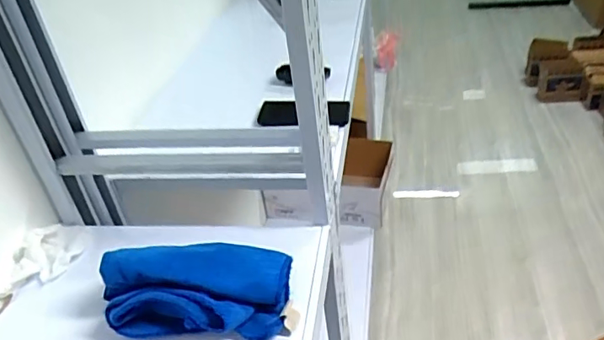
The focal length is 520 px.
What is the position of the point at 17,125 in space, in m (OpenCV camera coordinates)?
(-0.370, -0.058, 0.707)

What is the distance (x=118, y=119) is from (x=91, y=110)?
6.2cm

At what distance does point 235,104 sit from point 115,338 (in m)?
0.74

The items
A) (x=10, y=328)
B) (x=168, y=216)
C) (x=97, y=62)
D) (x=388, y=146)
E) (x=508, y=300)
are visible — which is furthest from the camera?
(x=388, y=146)

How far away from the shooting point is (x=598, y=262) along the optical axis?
6.060 ft

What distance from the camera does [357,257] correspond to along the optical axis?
69.01 inches

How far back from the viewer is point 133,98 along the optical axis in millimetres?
1246

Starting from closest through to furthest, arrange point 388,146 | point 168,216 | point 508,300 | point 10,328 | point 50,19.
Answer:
point 10,328 → point 168,216 → point 50,19 → point 508,300 → point 388,146

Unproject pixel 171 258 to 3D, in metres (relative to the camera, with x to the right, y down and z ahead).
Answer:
(-0.149, 0.102, 0.607)

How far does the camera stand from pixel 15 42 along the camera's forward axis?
0.67 m

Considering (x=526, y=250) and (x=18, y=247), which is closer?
(x=18, y=247)

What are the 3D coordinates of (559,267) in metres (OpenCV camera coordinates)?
(0.940, 0.356, 1.849)

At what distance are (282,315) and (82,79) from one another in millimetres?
850

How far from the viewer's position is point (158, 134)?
0.76m

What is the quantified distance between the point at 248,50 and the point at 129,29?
229 mm

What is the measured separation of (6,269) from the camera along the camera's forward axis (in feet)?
2.29

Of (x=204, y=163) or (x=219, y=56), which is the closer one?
(x=204, y=163)

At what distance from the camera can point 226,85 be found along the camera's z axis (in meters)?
1.19

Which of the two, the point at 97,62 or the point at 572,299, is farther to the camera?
the point at 572,299

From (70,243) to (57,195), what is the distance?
7.8 cm

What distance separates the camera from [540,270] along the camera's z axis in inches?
72.49

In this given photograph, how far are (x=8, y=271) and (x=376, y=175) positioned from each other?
149.5cm

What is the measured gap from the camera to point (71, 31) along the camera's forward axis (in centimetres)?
107.1
